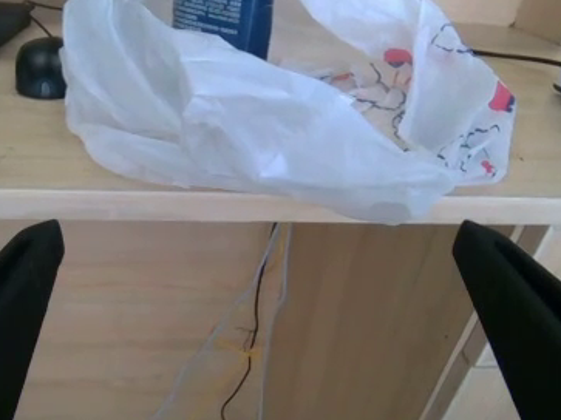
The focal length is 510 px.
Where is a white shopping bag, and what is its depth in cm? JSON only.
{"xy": [357, 124], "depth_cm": 19.1}
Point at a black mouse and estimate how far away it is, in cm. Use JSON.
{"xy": [42, 85], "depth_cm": 37.4}
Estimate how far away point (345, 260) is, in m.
0.627
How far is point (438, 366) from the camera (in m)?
0.429
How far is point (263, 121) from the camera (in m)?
0.185
